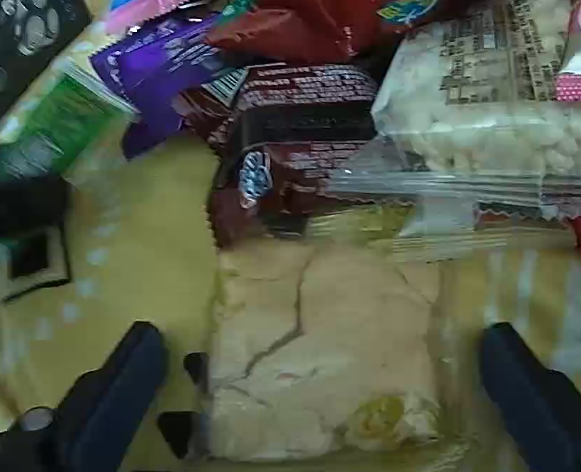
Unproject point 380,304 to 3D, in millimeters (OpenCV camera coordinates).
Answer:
(20, 16, 97)

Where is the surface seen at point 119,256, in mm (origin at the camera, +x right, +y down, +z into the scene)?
(-58, 8, 141)

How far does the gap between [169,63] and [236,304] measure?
111mm

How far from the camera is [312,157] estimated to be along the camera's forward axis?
0.386ft

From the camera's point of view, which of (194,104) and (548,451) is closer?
(548,451)

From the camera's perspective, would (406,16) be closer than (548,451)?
No

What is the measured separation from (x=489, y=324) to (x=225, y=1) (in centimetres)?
17.0

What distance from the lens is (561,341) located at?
0.295 ft

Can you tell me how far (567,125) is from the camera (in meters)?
0.074

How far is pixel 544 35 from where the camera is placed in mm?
90

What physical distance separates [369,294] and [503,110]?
0.052 m

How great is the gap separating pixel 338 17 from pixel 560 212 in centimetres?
8.5

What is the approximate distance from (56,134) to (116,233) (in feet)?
0.134

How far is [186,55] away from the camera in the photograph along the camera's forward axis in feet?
0.538

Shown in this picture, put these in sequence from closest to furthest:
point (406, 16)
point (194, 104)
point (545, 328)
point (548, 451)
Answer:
point (548, 451) → point (545, 328) → point (406, 16) → point (194, 104)

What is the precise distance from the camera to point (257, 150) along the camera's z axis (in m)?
0.118

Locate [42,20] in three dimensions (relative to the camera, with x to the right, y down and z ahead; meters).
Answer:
(-0.166, -0.136, 0.226)

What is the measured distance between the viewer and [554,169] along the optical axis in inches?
3.08

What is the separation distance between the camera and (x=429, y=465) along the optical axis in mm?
79

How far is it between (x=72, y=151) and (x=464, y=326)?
0.129 meters

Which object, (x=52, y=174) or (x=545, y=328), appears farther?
(x=52, y=174)

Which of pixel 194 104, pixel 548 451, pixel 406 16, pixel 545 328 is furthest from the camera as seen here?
pixel 194 104

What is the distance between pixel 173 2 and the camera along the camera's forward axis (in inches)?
7.01
